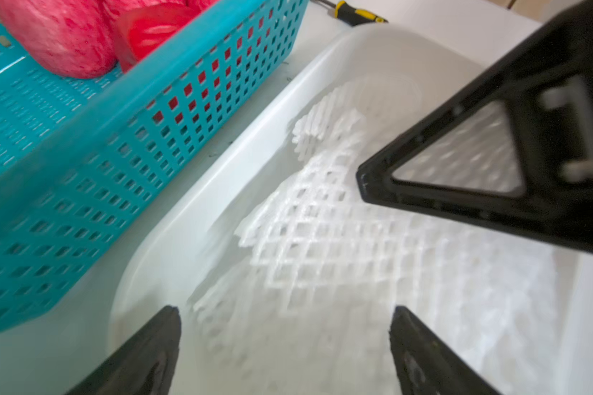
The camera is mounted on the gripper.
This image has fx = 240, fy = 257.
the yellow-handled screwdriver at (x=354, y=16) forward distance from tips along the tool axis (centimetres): 24.1
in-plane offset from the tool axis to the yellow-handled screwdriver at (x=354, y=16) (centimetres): right 7.5 and up 12.0
